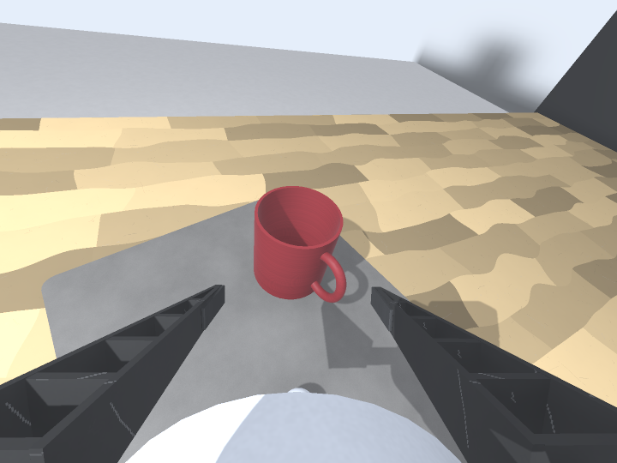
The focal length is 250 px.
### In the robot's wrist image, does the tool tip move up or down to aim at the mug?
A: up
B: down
A

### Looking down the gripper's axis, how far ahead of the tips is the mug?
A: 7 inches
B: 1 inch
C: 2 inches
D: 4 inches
A

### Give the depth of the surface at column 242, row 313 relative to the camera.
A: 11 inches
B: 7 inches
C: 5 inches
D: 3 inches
A

